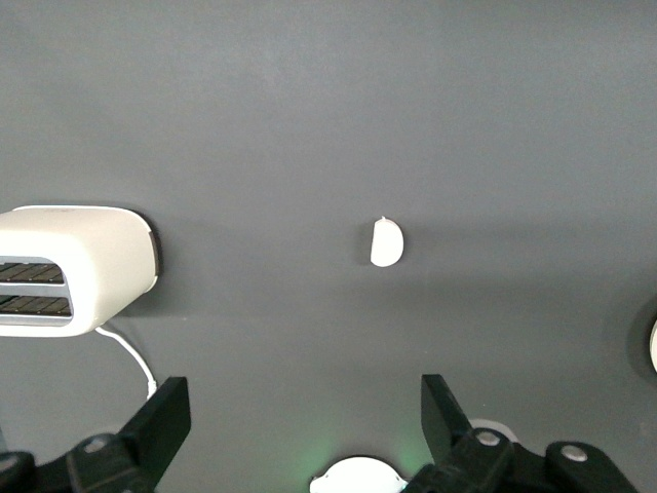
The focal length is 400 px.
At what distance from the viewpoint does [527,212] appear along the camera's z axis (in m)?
0.551

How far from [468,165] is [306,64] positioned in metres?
0.254

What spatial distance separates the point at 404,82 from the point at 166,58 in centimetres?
31.7

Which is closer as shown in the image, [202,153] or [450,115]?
[450,115]

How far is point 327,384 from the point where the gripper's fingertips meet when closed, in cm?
52.1

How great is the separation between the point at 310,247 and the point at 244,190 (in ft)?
0.410

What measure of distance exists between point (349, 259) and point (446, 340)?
200 millimetres

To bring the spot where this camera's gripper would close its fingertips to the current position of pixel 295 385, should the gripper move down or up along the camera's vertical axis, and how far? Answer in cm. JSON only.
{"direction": "down", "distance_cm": 16.3}

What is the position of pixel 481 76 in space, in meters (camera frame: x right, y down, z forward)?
(0.192, -0.222, 0.504)

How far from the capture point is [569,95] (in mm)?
503

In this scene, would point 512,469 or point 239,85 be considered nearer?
point 512,469

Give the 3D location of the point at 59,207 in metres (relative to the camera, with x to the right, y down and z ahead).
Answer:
(-0.401, -0.063, 0.580)

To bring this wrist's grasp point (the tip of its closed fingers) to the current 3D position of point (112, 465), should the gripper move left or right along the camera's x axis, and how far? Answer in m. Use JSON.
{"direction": "left", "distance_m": 0.044}

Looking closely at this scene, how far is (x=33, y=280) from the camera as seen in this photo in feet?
1.525

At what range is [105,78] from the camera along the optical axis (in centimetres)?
53.9

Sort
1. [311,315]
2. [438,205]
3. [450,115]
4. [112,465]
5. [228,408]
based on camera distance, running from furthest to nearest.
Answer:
[228,408] → [311,315] → [438,205] → [450,115] → [112,465]

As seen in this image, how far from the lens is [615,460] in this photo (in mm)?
662

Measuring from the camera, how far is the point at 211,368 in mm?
666

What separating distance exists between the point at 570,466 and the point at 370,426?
63.8cm

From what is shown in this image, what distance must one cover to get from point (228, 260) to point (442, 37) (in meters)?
0.423

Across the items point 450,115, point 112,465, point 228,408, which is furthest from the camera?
point 228,408

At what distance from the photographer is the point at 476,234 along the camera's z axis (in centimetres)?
56.6

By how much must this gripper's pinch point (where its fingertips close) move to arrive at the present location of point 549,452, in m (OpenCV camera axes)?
(0.064, -0.012, -0.066)

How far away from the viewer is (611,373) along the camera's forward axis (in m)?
0.615

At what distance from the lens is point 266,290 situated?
2.021ft

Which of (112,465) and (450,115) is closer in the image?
(112,465)

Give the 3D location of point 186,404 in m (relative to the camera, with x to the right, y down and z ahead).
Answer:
(-0.057, 0.060, 0.156)
